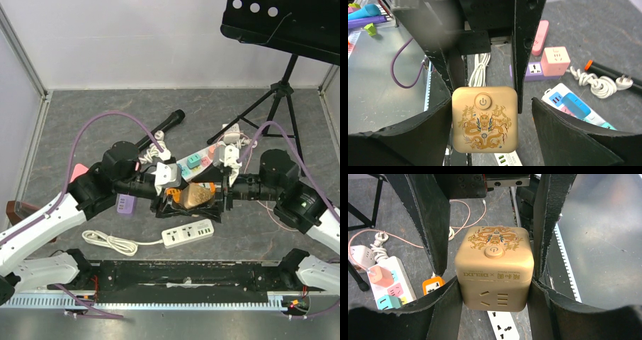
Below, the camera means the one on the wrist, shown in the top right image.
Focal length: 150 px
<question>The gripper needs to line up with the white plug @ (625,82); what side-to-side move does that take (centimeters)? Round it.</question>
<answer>right 35</answer>
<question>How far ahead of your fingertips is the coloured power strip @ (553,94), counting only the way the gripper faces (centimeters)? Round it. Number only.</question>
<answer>16</answer>
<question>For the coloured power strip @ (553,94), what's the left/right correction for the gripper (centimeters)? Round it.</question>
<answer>right 16</answer>
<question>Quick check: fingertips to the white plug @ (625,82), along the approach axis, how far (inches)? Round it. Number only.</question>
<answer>7</answer>
